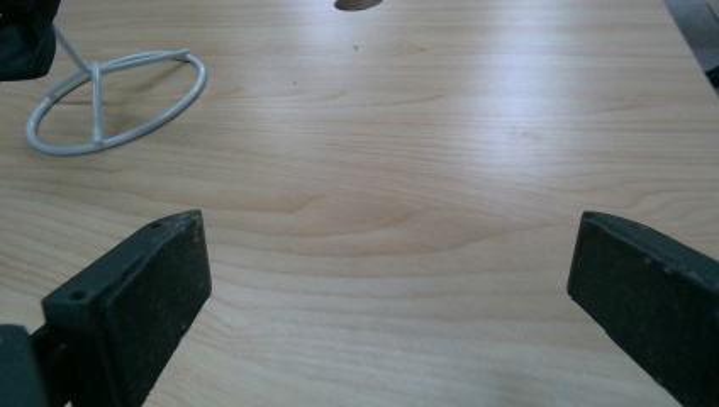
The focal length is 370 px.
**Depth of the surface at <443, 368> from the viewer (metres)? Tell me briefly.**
Around 0.129 m.

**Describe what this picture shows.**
Two dark gripper fingers reach over a light wood-grain table, with a pale wire ring-shaped base and part of a black object at the upper left.

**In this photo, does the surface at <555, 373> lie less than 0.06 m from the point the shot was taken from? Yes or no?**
no

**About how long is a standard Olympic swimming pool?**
50 metres

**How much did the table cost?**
Can't tell from the photo.

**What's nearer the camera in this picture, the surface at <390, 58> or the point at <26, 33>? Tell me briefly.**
Closer: the point at <26, 33>

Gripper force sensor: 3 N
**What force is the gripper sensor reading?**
3 N

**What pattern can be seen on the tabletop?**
It has a light brown wood-grain pattern with wavy lines.

